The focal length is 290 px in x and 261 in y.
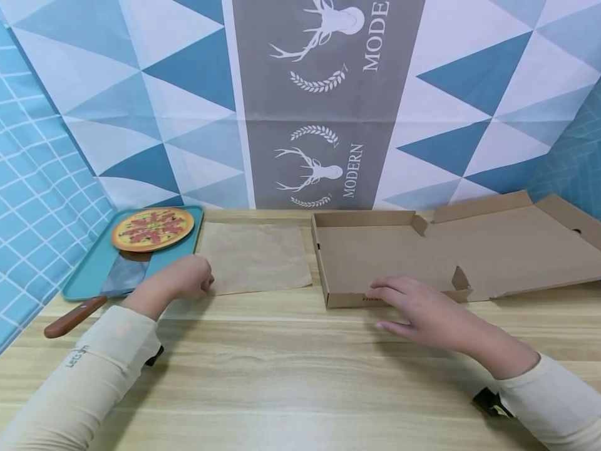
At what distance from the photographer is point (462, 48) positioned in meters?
0.495

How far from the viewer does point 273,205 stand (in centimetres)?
74.9

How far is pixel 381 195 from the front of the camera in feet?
2.342

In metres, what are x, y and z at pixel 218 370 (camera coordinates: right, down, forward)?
(-0.116, 0.226, 0.407)

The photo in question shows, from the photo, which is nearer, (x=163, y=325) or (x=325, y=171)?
(x=163, y=325)

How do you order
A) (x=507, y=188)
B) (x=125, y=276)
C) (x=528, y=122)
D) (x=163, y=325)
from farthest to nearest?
(x=125, y=276)
(x=507, y=188)
(x=528, y=122)
(x=163, y=325)

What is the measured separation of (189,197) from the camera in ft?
2.389

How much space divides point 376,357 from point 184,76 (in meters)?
0.624

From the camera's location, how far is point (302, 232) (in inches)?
26.04

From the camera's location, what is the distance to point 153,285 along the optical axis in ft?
1.272

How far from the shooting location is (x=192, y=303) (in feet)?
1.641

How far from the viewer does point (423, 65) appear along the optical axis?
1.678ft

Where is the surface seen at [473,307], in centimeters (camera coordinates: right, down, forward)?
(29.9, 15.7, 51.0)

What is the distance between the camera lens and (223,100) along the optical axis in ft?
1.828

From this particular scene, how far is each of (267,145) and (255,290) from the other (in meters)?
0.340

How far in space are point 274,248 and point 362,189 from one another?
26.6 cm

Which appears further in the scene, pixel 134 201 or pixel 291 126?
pixel 134 201

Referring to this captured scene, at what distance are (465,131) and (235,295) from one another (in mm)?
575

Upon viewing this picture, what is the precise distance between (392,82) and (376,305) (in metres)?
0.441

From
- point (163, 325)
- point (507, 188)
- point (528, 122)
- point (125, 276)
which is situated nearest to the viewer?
point (163, 325)

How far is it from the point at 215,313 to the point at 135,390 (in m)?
0.152

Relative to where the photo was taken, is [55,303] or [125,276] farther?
[125,276]

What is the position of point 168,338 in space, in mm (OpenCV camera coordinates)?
(-205, 195, 446)
